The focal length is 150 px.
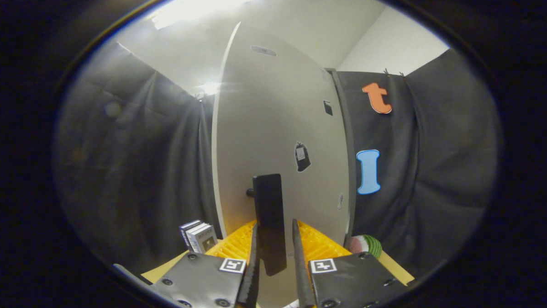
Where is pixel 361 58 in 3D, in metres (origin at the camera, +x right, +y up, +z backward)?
(0.922, 1.217, -1.081)

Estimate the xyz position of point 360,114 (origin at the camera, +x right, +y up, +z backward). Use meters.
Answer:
(0.475, 0.256, -0.703)

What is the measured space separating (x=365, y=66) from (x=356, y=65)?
197mm

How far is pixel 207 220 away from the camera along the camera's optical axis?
37.74 inches

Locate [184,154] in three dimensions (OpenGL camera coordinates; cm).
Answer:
(-61.3, 0.2, -89.8)

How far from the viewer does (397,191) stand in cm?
59.4

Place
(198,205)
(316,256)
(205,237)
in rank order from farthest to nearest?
(198,205) > (205,237) > (316,256)

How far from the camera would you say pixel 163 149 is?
2.365ft

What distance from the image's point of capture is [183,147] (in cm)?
90.0

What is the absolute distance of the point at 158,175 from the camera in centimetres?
65.9

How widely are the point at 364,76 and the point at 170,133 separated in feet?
4.224

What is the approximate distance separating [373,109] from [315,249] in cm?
88.5

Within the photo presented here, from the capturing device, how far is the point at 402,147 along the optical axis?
60.1cm

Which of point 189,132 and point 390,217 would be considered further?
point 189,132

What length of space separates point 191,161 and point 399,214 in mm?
1421

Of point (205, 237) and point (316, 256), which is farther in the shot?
point (205, 237)

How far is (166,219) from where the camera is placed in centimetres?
62.5

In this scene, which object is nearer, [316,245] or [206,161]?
[316,245]

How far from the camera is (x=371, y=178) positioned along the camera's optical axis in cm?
66.4

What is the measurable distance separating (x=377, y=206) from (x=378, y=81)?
34.58 inches

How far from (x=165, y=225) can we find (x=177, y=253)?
0.751 feet

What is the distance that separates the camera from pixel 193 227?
59.2cm

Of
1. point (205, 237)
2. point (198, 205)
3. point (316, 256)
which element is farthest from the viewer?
point (198, 205)
